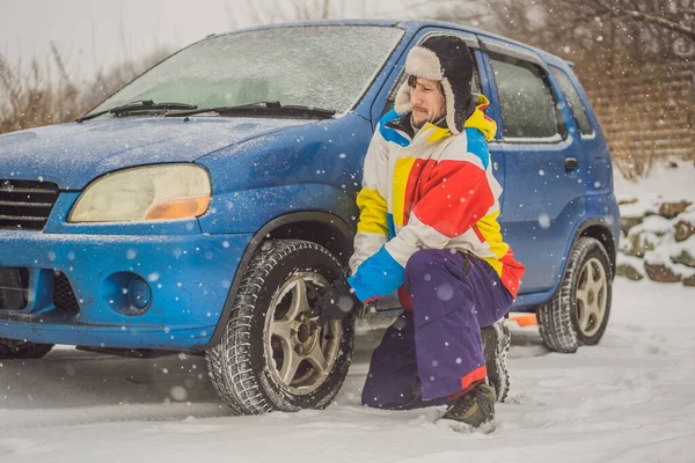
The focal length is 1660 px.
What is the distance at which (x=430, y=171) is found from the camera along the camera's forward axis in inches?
250

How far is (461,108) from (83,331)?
65.7 inches

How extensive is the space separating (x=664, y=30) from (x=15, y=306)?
1812cm

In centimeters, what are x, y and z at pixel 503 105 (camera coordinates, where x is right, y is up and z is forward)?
(85, 69, 909)

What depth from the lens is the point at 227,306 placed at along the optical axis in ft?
19.8

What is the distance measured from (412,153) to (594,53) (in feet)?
62.3

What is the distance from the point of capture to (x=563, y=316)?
10.2 meters

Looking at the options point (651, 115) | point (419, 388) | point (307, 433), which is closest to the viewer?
point (307, 433)

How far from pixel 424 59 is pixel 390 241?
72cm

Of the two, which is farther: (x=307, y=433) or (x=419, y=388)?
(x=419, y=388)

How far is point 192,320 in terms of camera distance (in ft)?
19.4

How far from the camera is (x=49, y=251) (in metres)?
5.94

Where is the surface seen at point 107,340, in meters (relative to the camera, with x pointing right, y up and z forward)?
(-0.87, -0.40, 6.00)

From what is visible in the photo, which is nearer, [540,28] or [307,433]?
[307,433]

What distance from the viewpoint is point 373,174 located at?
21.8 feet

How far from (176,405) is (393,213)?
4.11 ft

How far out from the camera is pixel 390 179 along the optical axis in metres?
6.58

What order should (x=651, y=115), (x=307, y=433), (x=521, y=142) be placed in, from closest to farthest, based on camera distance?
(x=307, y=433) < (x=521, y=142) < (x=651, y=115)

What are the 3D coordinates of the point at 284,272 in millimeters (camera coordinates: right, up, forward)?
(-241, -157, 6338)

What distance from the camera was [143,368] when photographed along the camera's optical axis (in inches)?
333

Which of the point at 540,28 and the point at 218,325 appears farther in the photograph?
the point at 540,28

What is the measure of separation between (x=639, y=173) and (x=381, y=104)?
1528 cm

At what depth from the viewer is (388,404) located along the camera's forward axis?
6.86 metres
